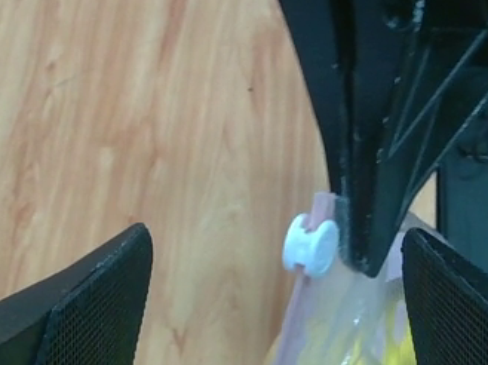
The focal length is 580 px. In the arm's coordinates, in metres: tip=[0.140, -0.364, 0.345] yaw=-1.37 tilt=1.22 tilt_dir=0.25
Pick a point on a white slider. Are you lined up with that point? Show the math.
White slider: pixel (310, 251)
Where the gripper would land if lowered vertically: (281, 257)
Gap right in the image ~ 0.008 m
Gap up in the image ~ 0.001 m
Image right, in the arm's axes = (cos(yaw), sin(yaw)) = (cos(-1.37), sin(-1.37)) = (0.199, -0.980)
Image up, in the arm's axes = (-sin(yaw), cos(yaw)) = (0.980, 0.199)
Move = gap right * image right + gap up * image up = 0.008 * (0.199, -0.980) + 0.001 * (0.980, 0.199) = (0.003, -0.008) m
Target = tip + move = (0.140, -0.364) + (0.003, -0.008) = (0.143, -0.372) m
Length of the move = sqrt(0.003**2 + (-0.008)**2) = 0.009 m
Lined up (within 0.02 m)? 0.009 < 0.02, so yes
